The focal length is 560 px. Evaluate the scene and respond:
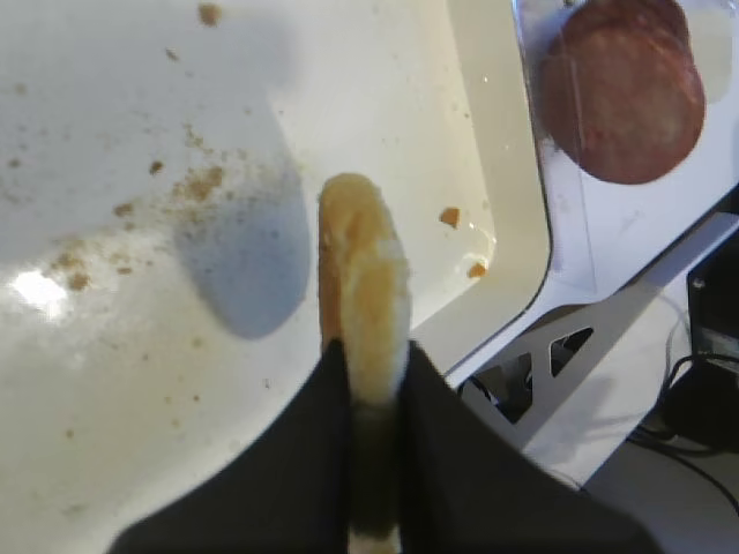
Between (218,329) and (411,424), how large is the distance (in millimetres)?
125

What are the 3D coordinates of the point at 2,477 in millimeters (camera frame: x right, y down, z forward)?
(-108, 67, 167)

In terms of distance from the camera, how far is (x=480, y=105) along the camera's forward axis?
232mm

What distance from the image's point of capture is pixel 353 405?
0.095m

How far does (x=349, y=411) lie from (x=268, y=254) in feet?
0.376

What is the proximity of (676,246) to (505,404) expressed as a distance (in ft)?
0.670

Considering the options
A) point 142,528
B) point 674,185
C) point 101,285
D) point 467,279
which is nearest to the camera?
point 142,528

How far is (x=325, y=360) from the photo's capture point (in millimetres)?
105

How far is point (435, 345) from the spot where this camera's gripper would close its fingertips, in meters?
0.124

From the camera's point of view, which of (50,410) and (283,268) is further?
(283,268)

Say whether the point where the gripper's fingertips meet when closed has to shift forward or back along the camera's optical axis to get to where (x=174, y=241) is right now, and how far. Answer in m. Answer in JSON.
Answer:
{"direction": "forward", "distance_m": 0.058}

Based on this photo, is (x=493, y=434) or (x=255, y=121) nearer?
(x=493, y=434)

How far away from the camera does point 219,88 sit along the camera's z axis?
0.175 m

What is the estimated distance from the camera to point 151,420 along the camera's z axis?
189mm

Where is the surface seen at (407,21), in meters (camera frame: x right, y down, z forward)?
(0.013, -0.084, 0.208)

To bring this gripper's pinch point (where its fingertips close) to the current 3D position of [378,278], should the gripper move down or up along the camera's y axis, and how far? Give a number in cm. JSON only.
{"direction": "up", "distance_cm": 2.3}

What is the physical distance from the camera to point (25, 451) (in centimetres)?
16.9

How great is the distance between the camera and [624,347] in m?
0.472

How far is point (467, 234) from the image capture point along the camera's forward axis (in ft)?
0.836

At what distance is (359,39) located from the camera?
0.652ft

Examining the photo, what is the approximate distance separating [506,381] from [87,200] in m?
0.447

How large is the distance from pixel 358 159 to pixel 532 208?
84 mm

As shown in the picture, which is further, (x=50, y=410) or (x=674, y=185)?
(x=674, y=185)

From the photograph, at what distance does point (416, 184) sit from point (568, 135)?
2.75 inches

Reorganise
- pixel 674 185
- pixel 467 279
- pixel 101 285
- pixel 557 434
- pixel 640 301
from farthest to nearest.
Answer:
pixel 557 434
pixel 640 301
pixel 674 185
pixel 467 279
pixel 101 285

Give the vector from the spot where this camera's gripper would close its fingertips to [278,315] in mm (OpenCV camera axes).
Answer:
(-35, -4, 87)

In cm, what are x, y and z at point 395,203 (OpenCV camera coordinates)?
(1.0, -1.9, 22.6)
